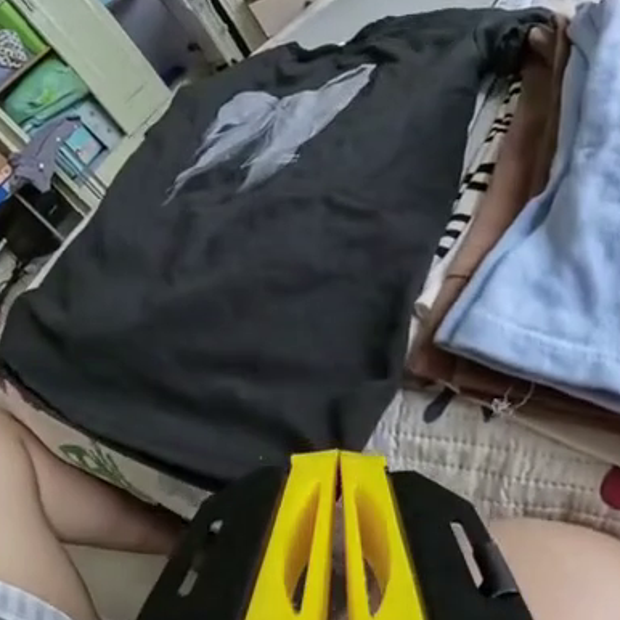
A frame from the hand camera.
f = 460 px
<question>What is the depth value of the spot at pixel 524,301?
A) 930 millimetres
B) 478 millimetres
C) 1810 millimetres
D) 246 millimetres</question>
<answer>D</answer>
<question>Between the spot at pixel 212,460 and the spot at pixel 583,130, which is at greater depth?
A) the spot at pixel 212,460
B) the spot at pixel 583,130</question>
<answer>A</answer>
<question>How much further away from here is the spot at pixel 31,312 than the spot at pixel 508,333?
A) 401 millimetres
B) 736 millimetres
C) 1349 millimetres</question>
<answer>A</answer>
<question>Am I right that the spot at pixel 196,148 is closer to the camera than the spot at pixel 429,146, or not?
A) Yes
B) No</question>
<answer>B</answer>
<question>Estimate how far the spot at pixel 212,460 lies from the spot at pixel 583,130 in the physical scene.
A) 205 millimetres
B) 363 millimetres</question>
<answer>B</answer>
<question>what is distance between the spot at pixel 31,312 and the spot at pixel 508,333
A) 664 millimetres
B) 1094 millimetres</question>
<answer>A</answer>
